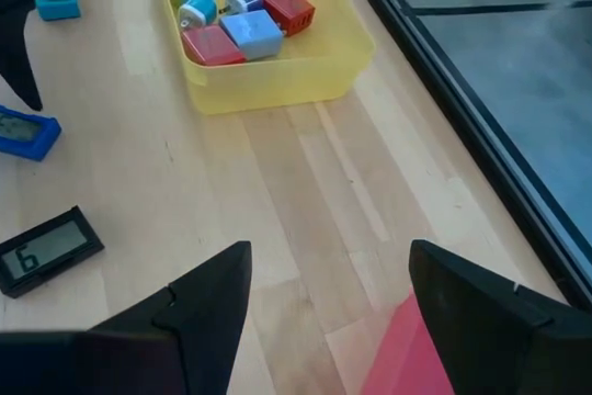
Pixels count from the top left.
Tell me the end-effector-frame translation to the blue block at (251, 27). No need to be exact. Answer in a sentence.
The hand-frame displacement from the fingertips to the blue block at (251, 27) is 6 centimeters left, 9 centimeters up and 32 centimeters forward.
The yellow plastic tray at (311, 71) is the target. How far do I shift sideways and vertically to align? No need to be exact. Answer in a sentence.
Before approaching the yellow plastic tray, the arm must first move 0 centimeters left and 5 centimeters up.
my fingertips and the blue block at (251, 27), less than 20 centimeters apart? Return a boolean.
false
